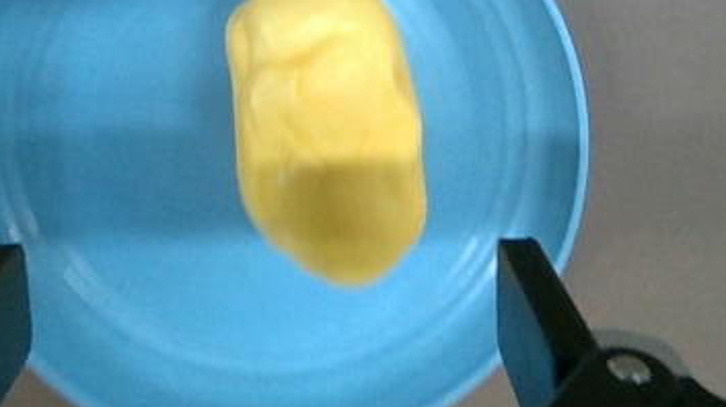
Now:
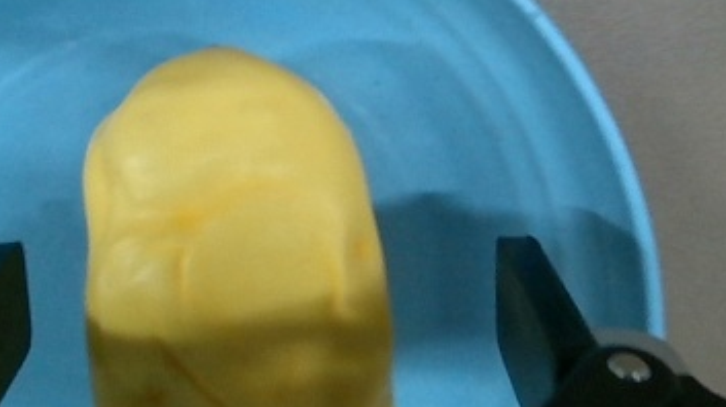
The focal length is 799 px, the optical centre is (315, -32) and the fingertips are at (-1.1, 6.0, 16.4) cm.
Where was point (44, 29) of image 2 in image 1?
out of view
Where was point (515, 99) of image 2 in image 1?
out of view
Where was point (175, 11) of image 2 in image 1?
out of view
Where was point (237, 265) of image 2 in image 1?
[331, 85]
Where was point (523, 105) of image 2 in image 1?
out of view
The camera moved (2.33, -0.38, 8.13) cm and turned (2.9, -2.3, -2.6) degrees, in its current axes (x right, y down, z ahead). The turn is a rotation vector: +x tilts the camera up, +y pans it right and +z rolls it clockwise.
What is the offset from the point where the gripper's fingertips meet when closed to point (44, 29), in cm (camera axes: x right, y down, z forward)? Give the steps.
In image 1: out of view, so can't triangulate
Estimated depth ~ 16.7 cm
Right of the camera = (x - centre x) * depth / focal length = (44 - 315) * 16.7 / 799 = -5.7 cm
Down from the camera = (y - centre y) * depth / focal length = (29 - (-32)) * 16.7 / 799 = 1.3 cm
From the fingertips = (right, down, depth) - fingertips = (-5.7, 1.3, 16.7) - (-1.1, 6.0, 16.4) = (-4.6, -4.7, 0.3) cm
Would closing now pinch that exact spot? no
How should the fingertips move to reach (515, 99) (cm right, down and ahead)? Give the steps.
In image 1: out of view, so can't triangulate
Estimated depth ~ 15.9 cm
Right of the camera = (x - centre x) * depth / focal length = (515 - 315) * 15.9 / 799 = 4.0 cm
Down from the camera = (y - centre y) * depth / focal length = (99 - (-32)) * 15.9 / 799 = 2.6 cm
From the fingertips = (right, down, depth) - fingertips = (4.0, 2.6, 15.9) - (-1.1, 6.0, 16.4) = (5.1, -3.4, -0.5) cm
Would closing now pinch that exact spot? no
